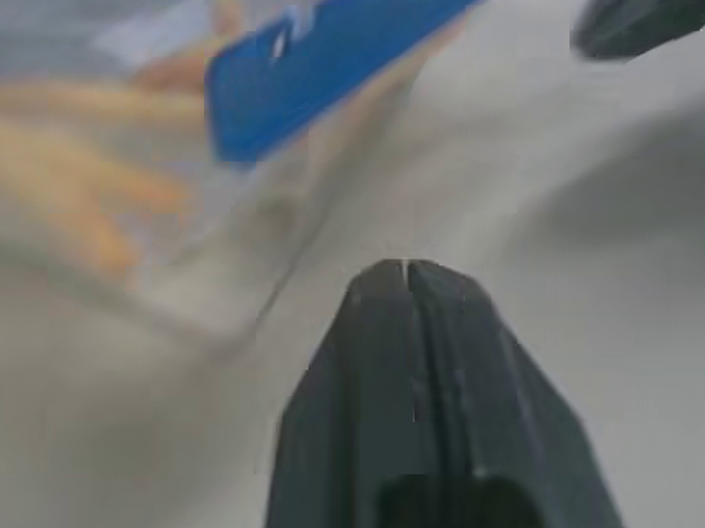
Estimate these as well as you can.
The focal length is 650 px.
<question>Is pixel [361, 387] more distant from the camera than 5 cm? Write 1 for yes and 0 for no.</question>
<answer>1</answer>
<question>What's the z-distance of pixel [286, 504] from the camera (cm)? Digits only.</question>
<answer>6.1</answer>
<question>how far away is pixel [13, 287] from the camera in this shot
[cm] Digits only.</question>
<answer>17.1</answer>
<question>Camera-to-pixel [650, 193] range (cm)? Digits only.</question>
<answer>23.1</answer>
